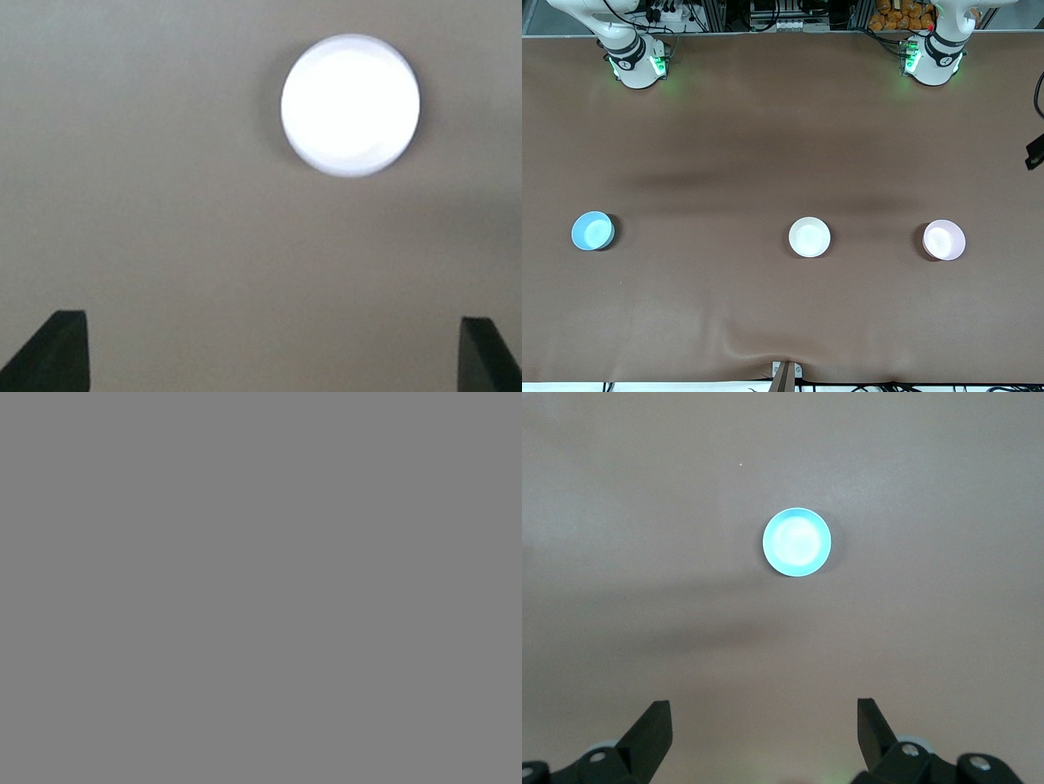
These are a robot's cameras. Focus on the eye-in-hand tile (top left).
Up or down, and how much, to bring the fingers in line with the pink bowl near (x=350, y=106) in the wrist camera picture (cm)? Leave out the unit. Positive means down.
-3.3
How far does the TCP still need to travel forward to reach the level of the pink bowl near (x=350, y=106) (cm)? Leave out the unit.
42.0
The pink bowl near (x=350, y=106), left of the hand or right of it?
right
